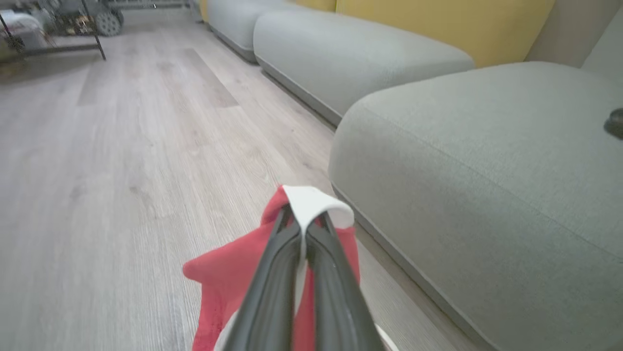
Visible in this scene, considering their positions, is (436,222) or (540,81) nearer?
(436,222)

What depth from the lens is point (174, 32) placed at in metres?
2.460

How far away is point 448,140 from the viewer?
40.6 centimetres

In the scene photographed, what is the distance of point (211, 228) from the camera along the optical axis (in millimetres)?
652

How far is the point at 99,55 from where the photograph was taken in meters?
1.758

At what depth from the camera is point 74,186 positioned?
2.399 feet

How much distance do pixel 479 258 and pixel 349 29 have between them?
106.3cm

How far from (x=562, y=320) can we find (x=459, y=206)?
195 mm

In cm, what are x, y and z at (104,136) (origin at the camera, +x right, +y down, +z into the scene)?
(-84.1, -12.5, 95.1)

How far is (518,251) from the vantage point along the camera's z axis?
0.314m

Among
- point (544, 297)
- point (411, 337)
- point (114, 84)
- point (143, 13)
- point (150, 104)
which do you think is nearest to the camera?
point (544, 297)

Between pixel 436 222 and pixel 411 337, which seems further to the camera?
pixel 411 337

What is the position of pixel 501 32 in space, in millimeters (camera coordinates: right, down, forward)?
(773, -537, 912)

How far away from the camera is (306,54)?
1080 millimetres

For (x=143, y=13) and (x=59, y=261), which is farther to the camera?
(x=143, y=13)

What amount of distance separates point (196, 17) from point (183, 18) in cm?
19.3

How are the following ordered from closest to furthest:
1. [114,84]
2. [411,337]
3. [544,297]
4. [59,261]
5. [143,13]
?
1. [544,297]
2. [411,337]
3. [59,261]
4. [114,84]
5. [143,13]

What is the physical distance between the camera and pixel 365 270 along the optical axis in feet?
1.929

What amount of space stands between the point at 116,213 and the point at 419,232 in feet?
2.597

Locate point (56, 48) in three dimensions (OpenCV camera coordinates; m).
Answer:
(-1.754, -0.823, 1.540)

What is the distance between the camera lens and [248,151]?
934 millimetres

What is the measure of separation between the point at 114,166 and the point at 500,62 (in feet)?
5.196

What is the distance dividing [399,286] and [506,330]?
23.5 cm
